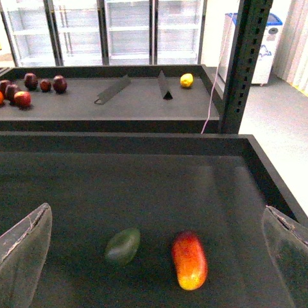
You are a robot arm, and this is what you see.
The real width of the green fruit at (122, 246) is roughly 5.9 cm.
